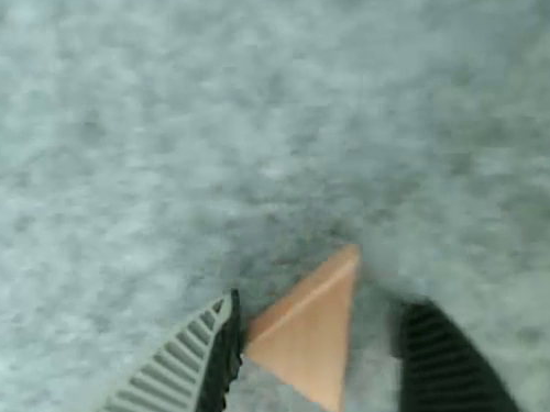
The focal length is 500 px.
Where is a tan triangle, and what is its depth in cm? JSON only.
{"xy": [298, 337], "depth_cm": 11.2}
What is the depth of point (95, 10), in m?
0.081
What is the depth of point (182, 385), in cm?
9.4
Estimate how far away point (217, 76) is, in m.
0.087
